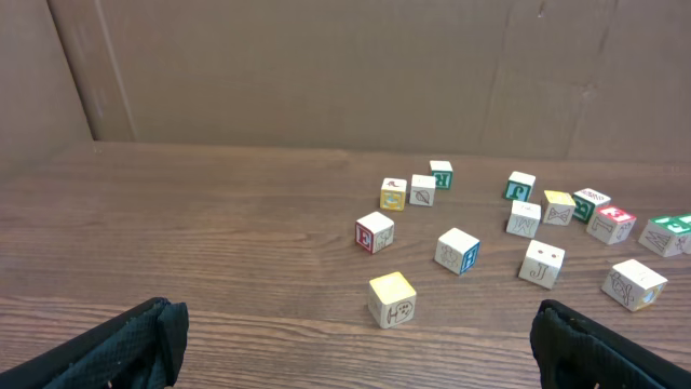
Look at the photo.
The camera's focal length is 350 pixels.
Prompt: In a 180-degree rotated copy of this photo, is the gripper to the right of the pale cube at (634,285)?
Response: Yes

Prompt: If the yellow cube at (392,295) and the pale cube at (634,285) traded places in a tray, with the yellow cube at (392,295) moving to where the pale cube at (634,285) is, which way in the image would the yellow cube at (392,295) move, left or right?
Response: Right

